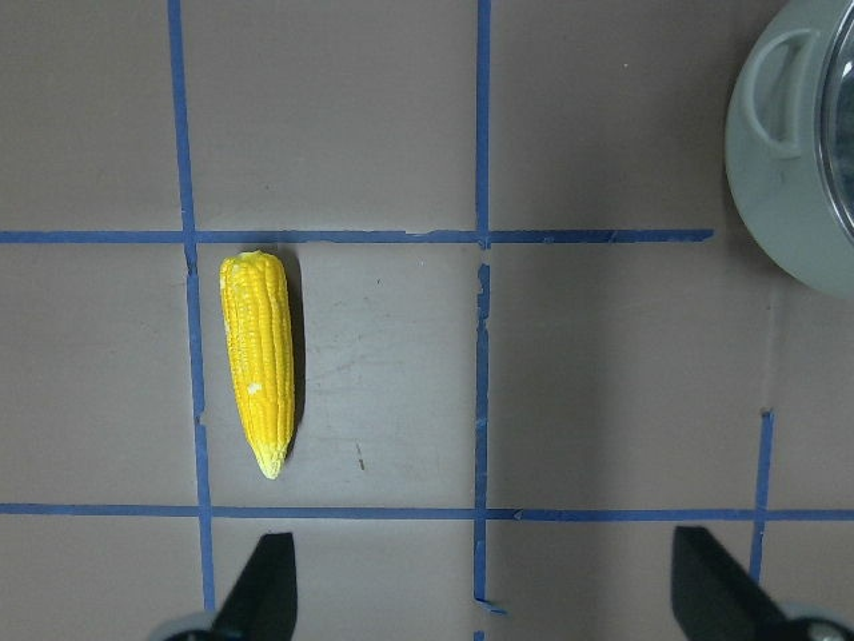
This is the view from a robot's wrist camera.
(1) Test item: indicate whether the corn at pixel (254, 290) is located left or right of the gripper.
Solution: That's left.
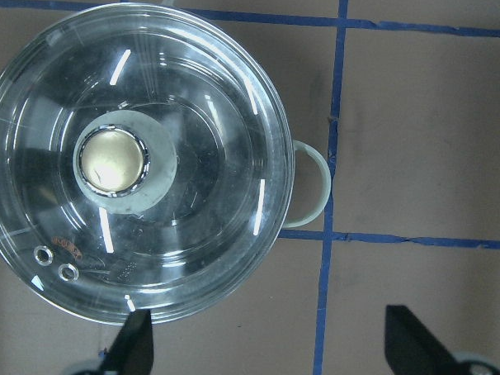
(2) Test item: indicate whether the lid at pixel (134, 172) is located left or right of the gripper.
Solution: That's left.
